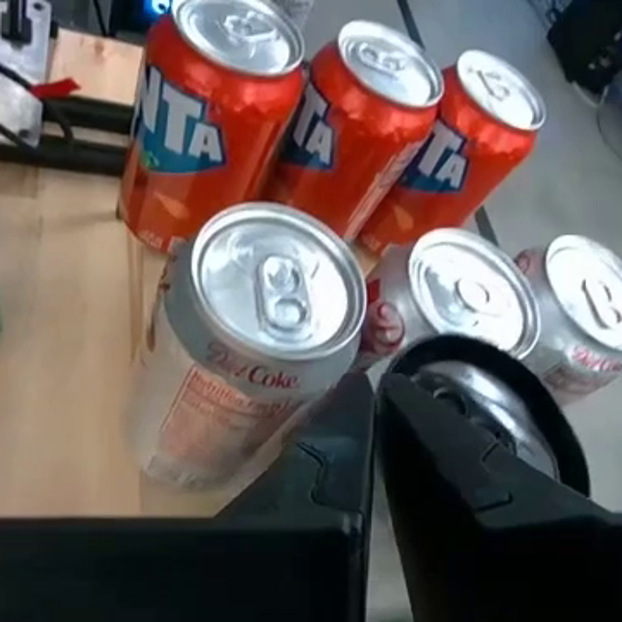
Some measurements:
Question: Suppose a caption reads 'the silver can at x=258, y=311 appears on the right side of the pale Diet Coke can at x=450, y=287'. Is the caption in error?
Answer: yes

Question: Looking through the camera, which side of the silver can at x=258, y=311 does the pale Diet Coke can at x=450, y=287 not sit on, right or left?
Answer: left

